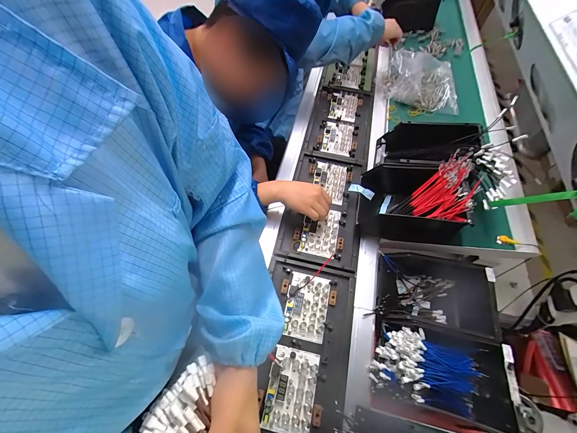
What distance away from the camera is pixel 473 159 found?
1.797 ft

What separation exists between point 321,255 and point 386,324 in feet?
0.665

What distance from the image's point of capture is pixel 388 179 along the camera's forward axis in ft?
2.194

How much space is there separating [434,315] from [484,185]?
327 millimetres

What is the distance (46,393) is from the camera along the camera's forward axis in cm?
15.8

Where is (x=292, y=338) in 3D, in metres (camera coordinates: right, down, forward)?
(0.008, 0.251, 0.531)

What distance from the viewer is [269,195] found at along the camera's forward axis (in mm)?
604

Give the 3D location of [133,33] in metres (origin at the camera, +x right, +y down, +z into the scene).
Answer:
(-0.094, -0.111, 0.157)

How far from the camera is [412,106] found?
88.2 centimetres

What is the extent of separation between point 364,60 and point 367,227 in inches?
30.02

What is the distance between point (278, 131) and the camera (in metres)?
1.126

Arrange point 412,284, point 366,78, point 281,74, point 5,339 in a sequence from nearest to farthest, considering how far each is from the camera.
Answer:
point 5,339 → point 281,74 → point 412,284 → point 366,78

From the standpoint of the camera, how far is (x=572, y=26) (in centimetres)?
42.5

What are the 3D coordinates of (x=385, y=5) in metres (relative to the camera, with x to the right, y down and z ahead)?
(0.444, -0.967, 1.175)

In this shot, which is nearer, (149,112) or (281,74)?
(149,112)

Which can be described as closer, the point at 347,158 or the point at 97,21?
the point at 97,21

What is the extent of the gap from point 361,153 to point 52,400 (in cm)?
79.5

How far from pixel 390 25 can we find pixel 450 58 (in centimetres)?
29.9

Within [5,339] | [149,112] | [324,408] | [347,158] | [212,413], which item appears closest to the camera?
[5,339]

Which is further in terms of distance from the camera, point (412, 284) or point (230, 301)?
point (412, 284)

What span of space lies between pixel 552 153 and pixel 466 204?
1957mm

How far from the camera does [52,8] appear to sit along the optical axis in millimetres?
129

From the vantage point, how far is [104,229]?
0.143 metres
